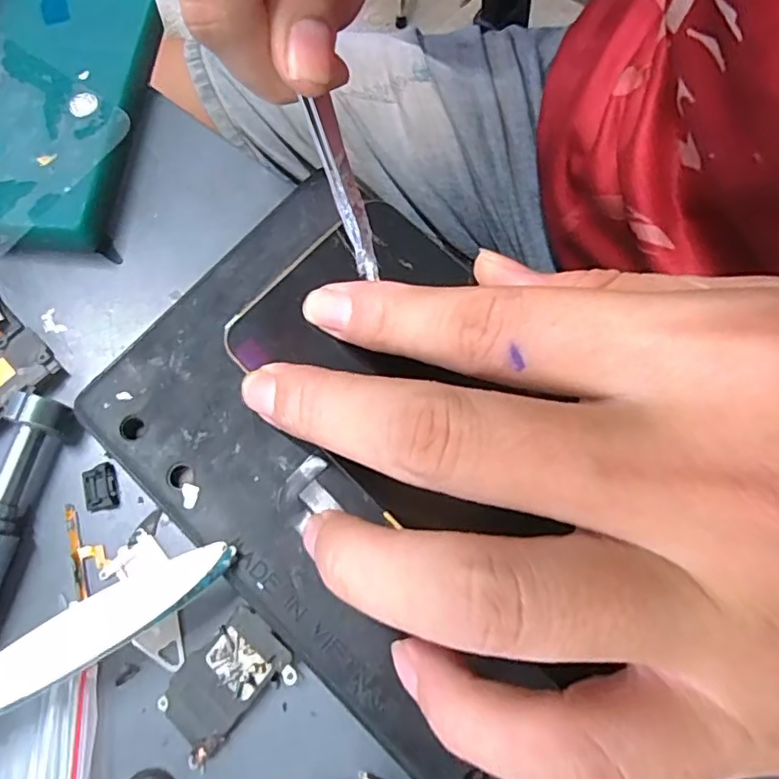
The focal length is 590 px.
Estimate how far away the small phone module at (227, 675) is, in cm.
15.1
